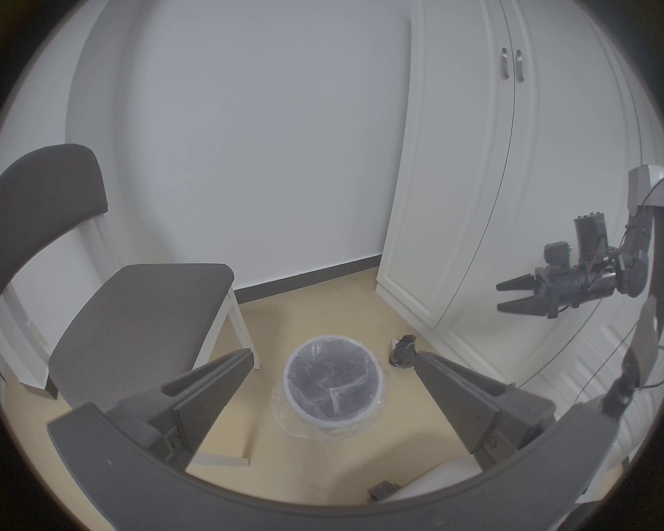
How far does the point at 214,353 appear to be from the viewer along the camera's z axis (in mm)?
593

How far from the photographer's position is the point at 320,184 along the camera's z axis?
739mm

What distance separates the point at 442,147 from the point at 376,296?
0.772 meters

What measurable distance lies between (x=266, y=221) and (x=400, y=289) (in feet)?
2.215

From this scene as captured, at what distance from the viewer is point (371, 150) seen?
2.473 feet

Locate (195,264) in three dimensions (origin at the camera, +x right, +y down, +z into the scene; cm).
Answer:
(-31.4, -0.3, 34.7)

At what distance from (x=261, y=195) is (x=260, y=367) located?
0.654 metres

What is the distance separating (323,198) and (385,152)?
41.2cm

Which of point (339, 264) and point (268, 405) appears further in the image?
point (339, 264)

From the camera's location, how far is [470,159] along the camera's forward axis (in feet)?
1.329

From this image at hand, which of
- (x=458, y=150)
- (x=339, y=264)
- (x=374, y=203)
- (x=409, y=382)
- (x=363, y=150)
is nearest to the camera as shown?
(x=458, y=150)

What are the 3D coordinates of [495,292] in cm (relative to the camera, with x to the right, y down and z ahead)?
(50.3, 8.1, 42.6)

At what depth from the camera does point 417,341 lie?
2.369 ft

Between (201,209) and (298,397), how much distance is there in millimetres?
688

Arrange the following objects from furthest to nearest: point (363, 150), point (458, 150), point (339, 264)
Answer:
point (339, 264)
point (363, 150)
point (458, 150)

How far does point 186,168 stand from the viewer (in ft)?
1.510

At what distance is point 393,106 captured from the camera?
0.664 m

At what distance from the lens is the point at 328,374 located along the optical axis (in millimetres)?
475

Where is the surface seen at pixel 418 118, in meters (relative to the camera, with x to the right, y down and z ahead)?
(0.319, -0.548, 0.503)

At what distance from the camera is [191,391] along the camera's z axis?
0.047 m

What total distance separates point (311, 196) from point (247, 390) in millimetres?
800

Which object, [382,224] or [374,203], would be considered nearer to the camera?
[374,203]

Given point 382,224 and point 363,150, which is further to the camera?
point 382,224
